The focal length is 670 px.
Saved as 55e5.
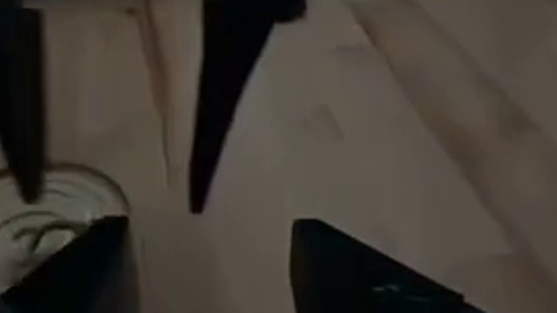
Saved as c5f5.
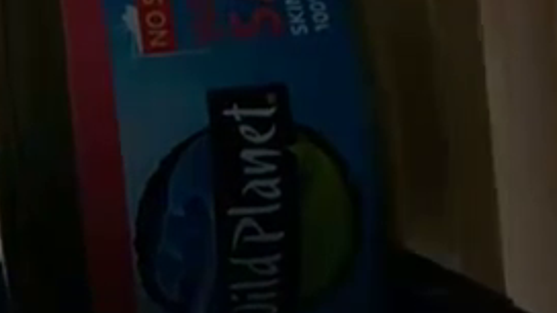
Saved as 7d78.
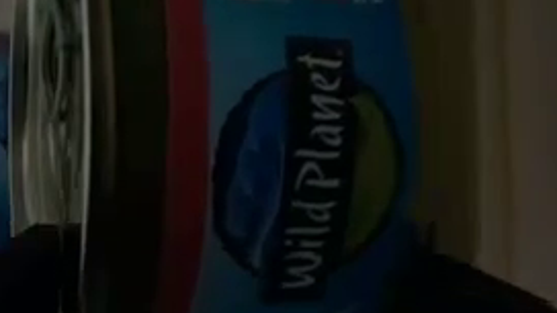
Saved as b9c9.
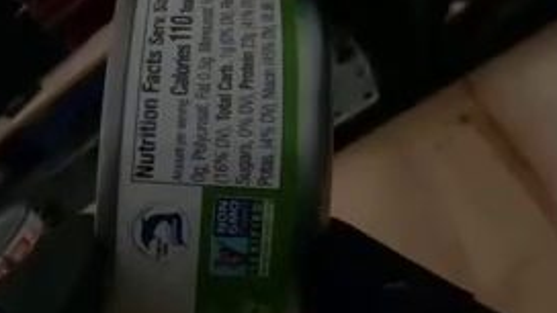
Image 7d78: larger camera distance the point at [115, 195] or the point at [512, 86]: The point at [512, 86].
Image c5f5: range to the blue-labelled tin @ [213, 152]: 7.8 cm.
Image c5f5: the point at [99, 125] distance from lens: 7.4 cm.
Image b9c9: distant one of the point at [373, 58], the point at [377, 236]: The point at [373, 58].
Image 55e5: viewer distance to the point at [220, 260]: 28.2 cm.
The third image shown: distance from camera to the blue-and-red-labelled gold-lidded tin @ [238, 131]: 8.3 cm.
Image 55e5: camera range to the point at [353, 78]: 39.9 cm.
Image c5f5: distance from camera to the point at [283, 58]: 8.3 cm.
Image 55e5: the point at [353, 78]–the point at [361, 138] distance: 6.1 cm.
